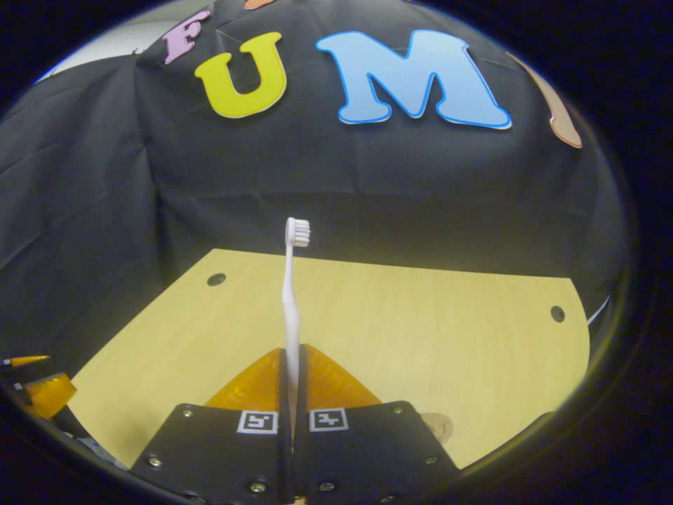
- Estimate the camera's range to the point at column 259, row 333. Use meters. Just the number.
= 0.405
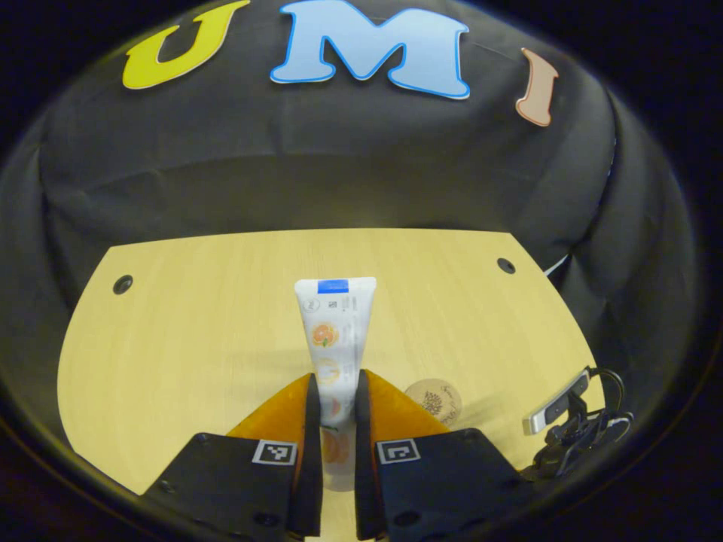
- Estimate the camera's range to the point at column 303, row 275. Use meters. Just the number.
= 0.432
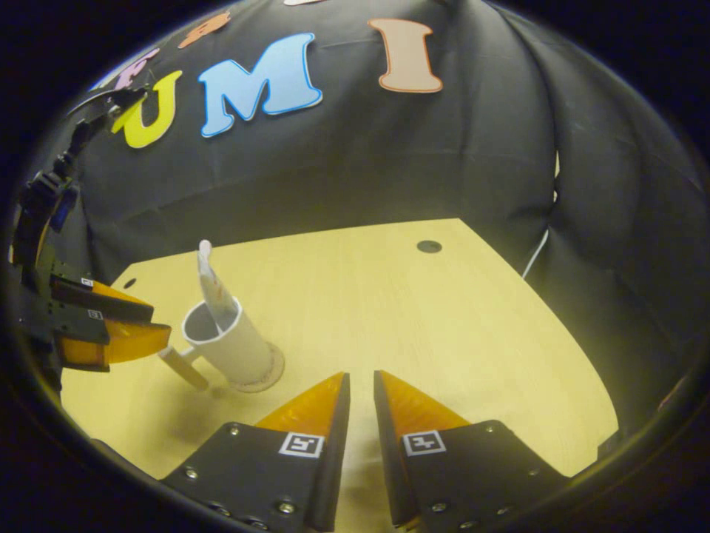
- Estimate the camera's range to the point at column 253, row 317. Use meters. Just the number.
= 0.380
